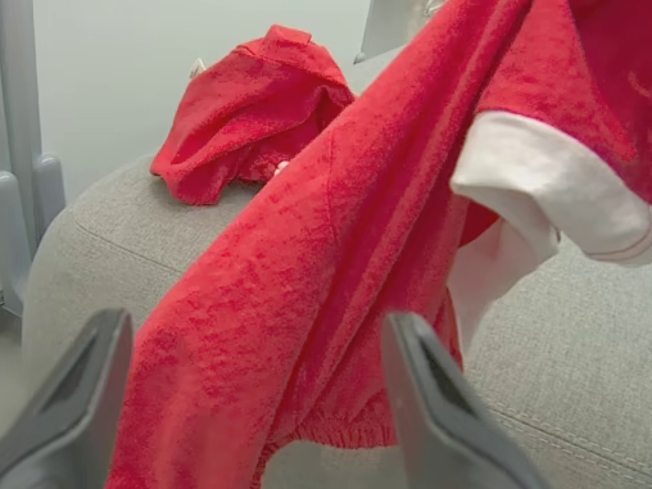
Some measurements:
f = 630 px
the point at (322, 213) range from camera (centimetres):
17.6
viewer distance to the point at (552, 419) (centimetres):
35.9
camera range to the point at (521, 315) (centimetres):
40.4
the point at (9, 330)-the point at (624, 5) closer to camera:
point at (624, 5)
